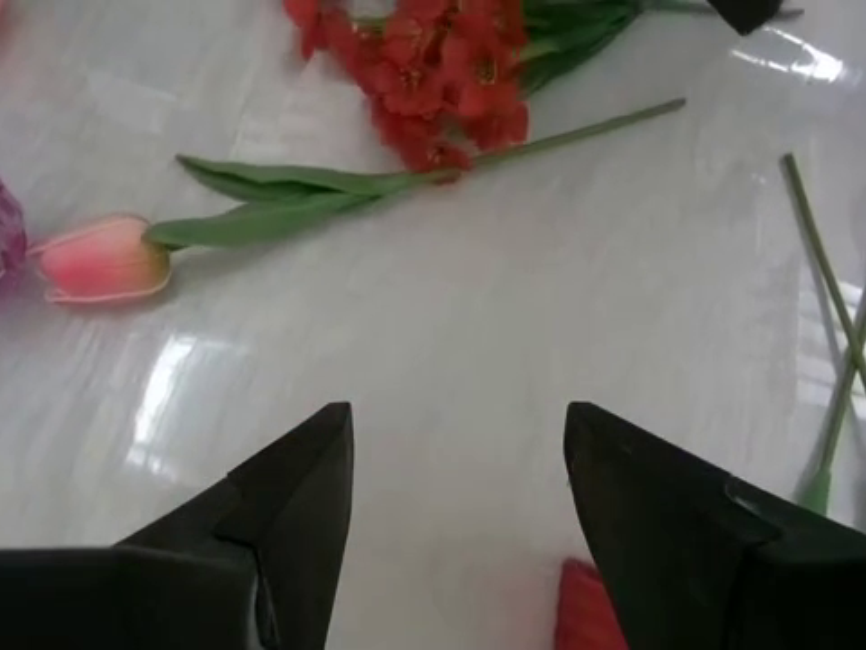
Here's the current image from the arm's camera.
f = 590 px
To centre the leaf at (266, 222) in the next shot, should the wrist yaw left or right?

left

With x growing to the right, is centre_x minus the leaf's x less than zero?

no

